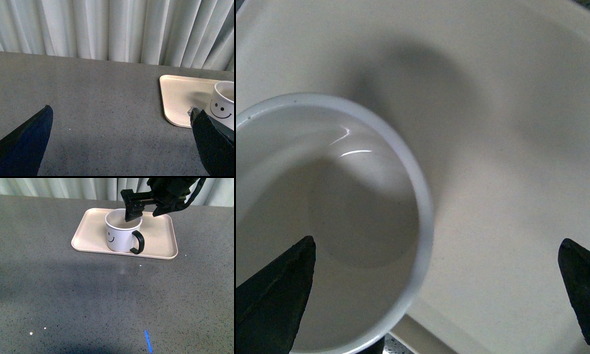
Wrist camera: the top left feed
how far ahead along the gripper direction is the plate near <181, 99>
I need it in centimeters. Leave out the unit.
31.4
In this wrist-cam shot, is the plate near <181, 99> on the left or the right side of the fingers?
right
